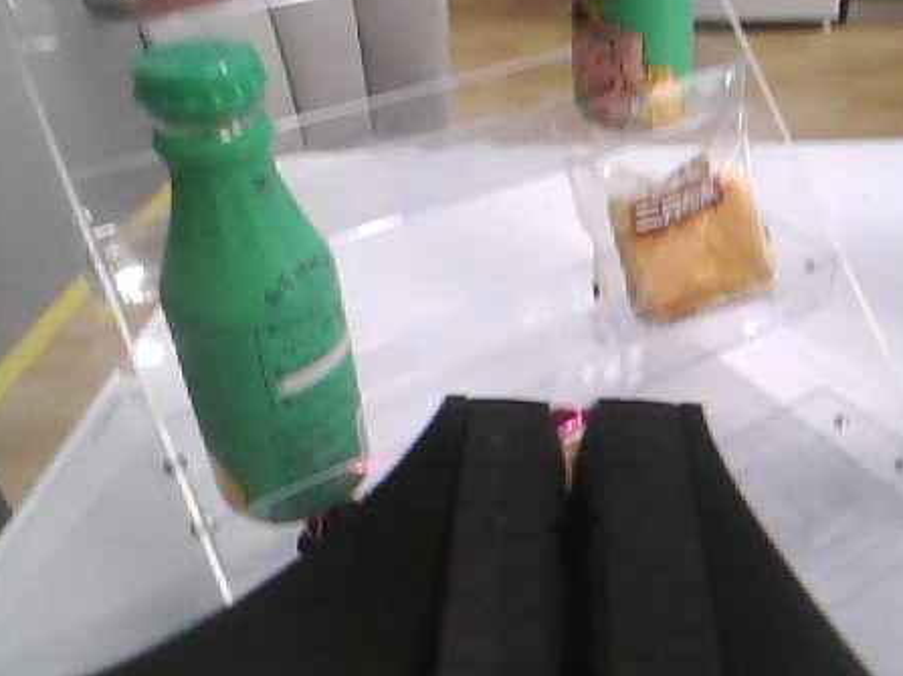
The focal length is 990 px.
how long the green bottle at pixel (x=251, y=295) is? In inches, please.
Answer: 7.5
Estimate depth: the green bottle at pixel (x=251, y=295). In inches, please.
Answer: 14.1
